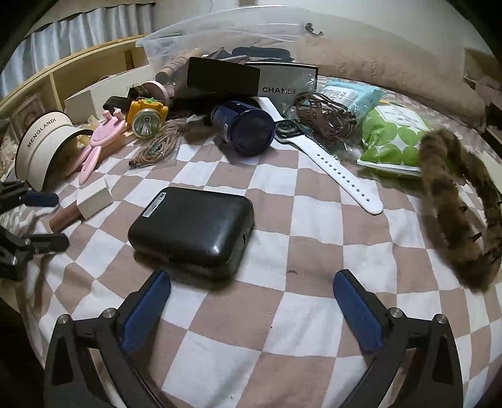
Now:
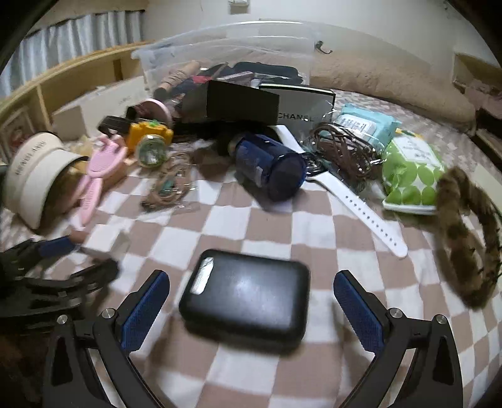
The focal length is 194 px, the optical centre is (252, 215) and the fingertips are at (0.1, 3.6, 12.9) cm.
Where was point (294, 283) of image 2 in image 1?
[230, 212]
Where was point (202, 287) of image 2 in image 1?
[150, 214]
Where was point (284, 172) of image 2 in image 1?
[247, 127]
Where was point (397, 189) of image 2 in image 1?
[374, 147]
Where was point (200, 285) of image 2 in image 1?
[150, 212]
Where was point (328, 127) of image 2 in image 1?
[306, 95]
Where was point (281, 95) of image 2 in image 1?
[262, 69]
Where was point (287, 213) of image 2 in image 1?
[252, 166]
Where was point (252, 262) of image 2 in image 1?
[200, 195]
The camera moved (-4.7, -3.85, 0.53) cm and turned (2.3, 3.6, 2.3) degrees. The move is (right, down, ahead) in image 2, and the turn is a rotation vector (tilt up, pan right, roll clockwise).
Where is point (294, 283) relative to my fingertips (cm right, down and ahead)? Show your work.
Same point in image 1: (230, 212)
Lens distortion: small
Corrected for the turn = (230, 212) rotated by (-2.3, -3.6, -2.3) degrees = (218, 221)
Disparity in x = 218 - 294 = -76 px
Pixels from centre = 218 - 252 = -34 px
Depth = (focal length * move right - pixels from centre * move ahead) / disparity = (194 * (-4.7) - (-34) * 0.53) / (-76) = (-911.8 - (-18.02)) / (-76) = -893.78 / (-76) = 11.8 cm
Right of the camera: about 2.7 cm
Down from the camera: about 4.4 cm
Offset = (right, down, depth) - fingertips = (2.7, 4.4, 11.8) - (0.1, 3.6, 12.9) = (2.6, 0.8, -1.1) cm
Between the fingers? maybe
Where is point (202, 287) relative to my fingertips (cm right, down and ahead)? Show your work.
Same point in image 1: (150, 214)
Lens distortion: too large to triangulate
Depth: about 11.2 cm
Right of the camera: about -3.1 cm
Down from the camera: about 4.5 cm
Offset = (right, down, depth) - fingertips = (-3.1, 4.5, 11.2) - (0.1, 3.6, 12.9) = (-3.2, 0.9, -1.7) cm
Between the fingers? maybe
